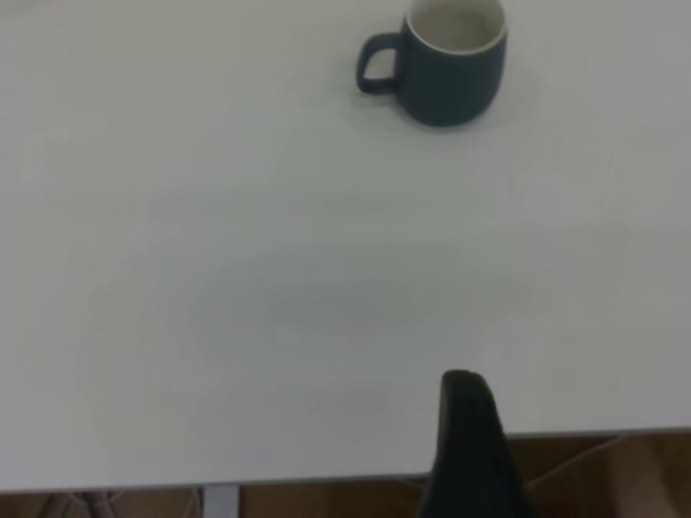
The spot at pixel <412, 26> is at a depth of 0.54 m.
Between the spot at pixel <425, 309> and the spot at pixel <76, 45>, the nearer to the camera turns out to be the spot at pixel <425, 309>.
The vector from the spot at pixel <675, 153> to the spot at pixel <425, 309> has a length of 0.26 m.
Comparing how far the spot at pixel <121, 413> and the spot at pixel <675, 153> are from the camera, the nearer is the spot at pixel <121, 413>.
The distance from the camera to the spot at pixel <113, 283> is 0.52 m.
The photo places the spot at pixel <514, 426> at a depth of 0.47 m.
